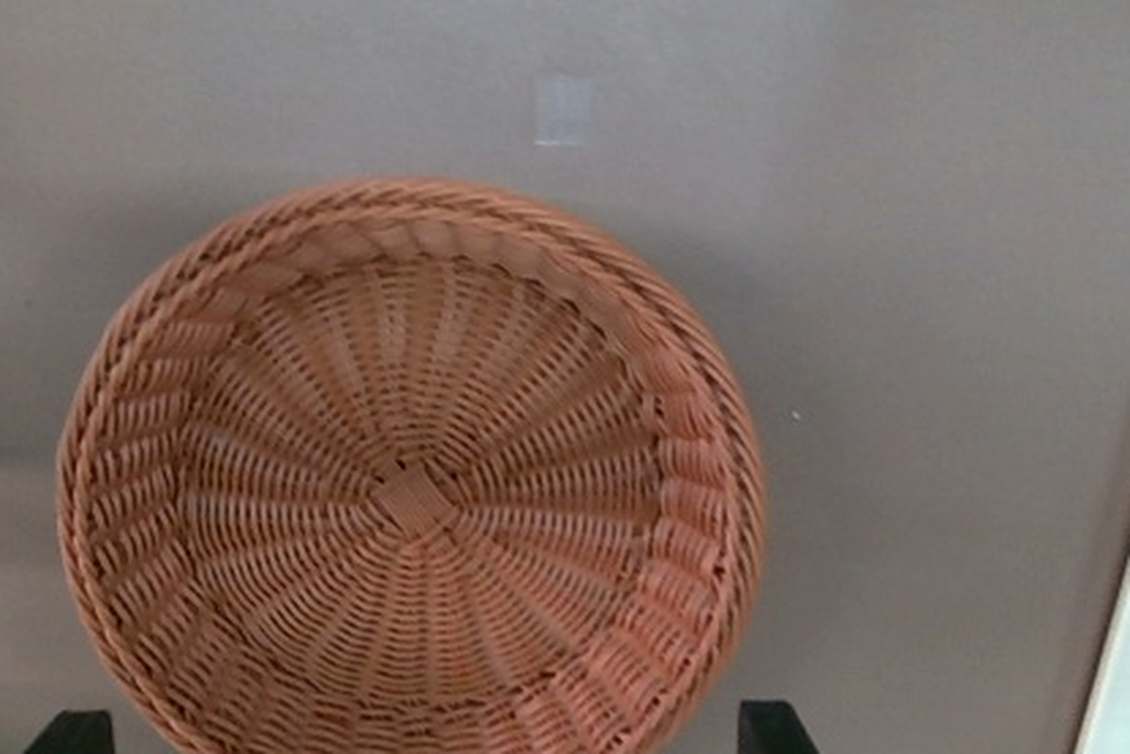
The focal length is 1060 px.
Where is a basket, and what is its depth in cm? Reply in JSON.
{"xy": [415, 469], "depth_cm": 48.3}
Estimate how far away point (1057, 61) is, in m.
0.46
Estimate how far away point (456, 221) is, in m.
0.41
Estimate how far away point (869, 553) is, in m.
0.51
